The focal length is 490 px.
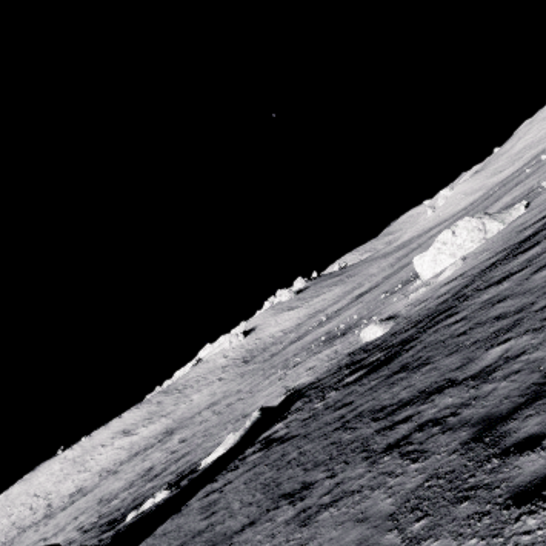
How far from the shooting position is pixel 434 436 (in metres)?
7.94

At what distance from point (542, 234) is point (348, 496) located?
55.5ft

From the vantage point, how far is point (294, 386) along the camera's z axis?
1223 inches

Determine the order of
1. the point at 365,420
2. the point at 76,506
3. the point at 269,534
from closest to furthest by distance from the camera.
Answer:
the point at 269,534, the point at 365,420, the point at 76,506

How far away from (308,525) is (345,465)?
1.76 metres

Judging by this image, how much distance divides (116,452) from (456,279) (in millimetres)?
60447

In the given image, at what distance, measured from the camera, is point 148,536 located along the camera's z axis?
15932 millimetres

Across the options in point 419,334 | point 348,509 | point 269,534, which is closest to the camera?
point 348,509

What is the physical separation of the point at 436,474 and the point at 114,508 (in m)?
34.7

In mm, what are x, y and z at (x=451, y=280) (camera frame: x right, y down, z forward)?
(9907, 407, 26290)

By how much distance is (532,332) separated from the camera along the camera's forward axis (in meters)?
9.40

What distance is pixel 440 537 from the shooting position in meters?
5.18

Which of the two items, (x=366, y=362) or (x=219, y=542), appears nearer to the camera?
(x=219, y=542)

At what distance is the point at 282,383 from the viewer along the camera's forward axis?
36.4m

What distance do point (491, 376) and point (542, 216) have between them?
2061 centimetres

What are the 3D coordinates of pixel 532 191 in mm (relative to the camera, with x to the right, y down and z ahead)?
(24327, -7482, 42149)

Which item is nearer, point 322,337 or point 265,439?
point 265,439

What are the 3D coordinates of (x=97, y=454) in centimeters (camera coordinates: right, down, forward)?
(-2322, 2423, 7862)

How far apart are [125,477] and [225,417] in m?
14.6

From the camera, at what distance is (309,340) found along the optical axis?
173ft

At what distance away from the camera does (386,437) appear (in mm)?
9446

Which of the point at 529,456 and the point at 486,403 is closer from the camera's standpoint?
the point at 529,456

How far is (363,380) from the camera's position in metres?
16.8
